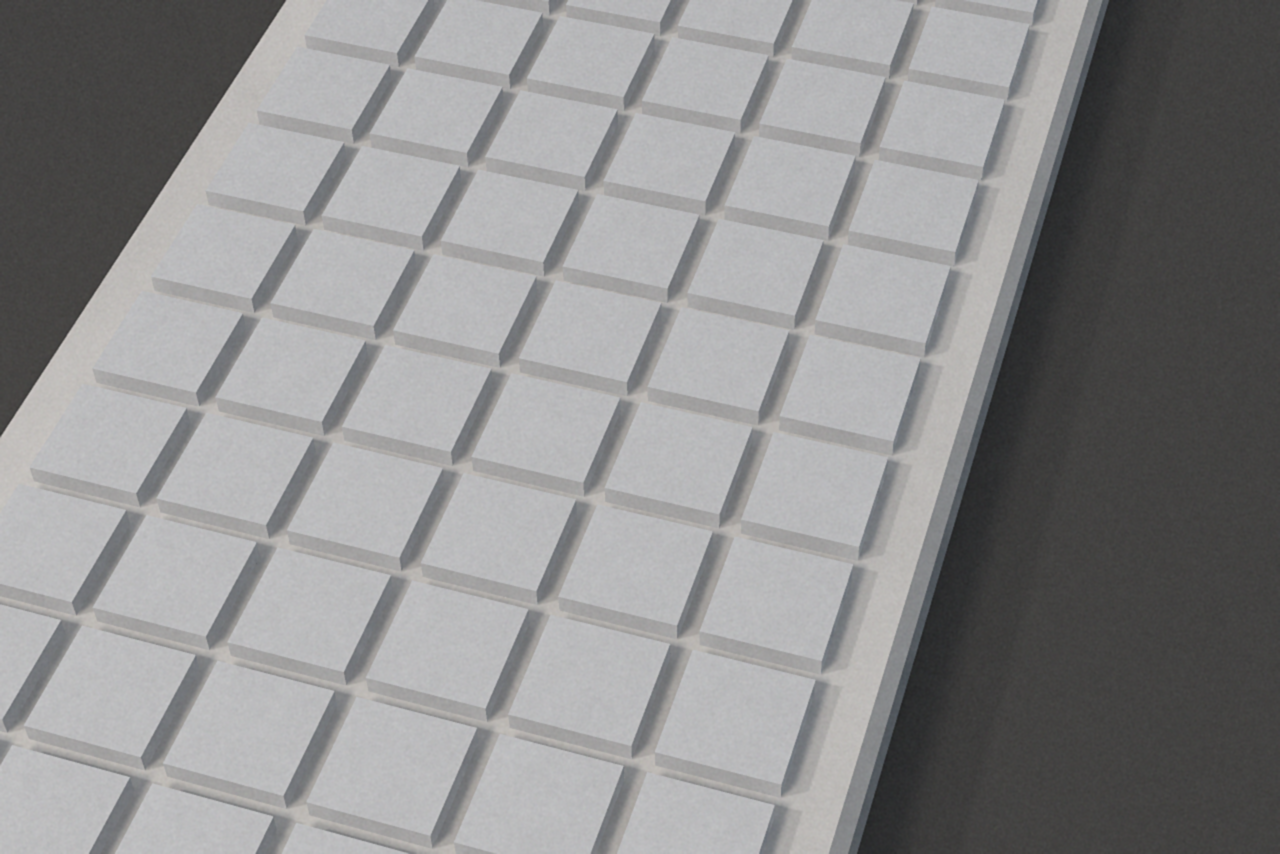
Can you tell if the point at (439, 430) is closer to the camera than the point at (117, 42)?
yes

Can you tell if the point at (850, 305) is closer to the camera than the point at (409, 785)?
no

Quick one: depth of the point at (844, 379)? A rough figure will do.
approx. 325 mm

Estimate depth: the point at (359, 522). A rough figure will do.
approx. 310 mm

